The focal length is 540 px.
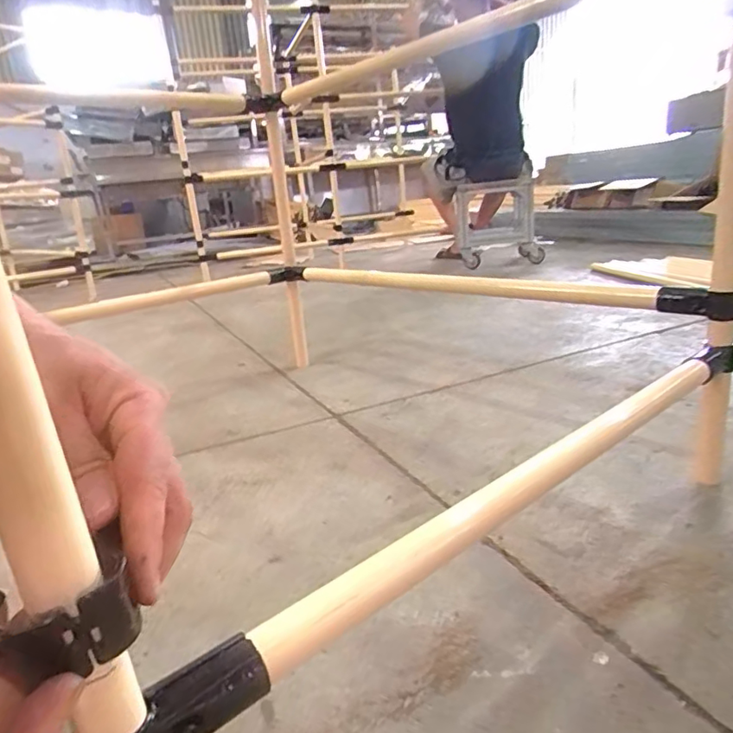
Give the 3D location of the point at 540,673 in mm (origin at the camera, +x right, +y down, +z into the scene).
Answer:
(141, 249, 441)

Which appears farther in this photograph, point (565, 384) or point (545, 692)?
point (565, 384)

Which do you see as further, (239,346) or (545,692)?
(239,346)

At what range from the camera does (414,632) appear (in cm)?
49.0

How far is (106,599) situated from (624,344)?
1.261 m

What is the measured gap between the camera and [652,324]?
4.559ft

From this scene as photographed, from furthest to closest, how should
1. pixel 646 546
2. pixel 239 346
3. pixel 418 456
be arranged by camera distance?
1. pixel 239 346
2. pixel 418 456
3. pixel 646 546

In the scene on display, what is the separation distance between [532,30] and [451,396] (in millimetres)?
1946

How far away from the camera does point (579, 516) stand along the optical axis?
63.8cm

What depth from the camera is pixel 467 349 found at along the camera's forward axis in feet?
4.254

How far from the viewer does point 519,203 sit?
8.723 ft

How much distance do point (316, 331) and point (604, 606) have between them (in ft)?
4.053

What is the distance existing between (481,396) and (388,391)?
17.9 cm

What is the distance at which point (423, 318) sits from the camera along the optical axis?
164.7 cm

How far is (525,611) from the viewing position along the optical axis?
0.506m

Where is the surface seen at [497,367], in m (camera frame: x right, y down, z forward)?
(0.276, 0.003, 1.150)

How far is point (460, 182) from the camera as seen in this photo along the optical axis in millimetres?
2373

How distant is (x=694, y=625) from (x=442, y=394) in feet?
1.945

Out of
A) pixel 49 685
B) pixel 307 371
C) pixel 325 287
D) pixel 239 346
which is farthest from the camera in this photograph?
pixel 325 287

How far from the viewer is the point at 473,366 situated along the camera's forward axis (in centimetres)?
117.3

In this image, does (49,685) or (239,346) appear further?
(239,346)

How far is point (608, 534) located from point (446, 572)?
19.0cm

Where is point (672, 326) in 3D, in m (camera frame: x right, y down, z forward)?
(0.757, -0.099, 1.346)
